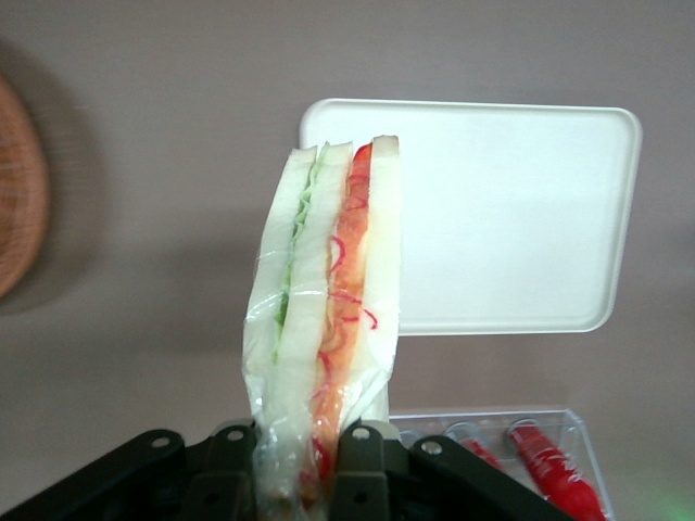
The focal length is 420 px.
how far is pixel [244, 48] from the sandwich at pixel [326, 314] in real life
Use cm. 39.0
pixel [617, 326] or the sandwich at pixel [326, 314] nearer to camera sandwich at pixel [326, 314]
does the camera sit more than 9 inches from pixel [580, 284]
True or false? true
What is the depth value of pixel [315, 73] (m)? 0.439
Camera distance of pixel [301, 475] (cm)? 11.5
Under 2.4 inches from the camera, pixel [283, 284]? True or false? false
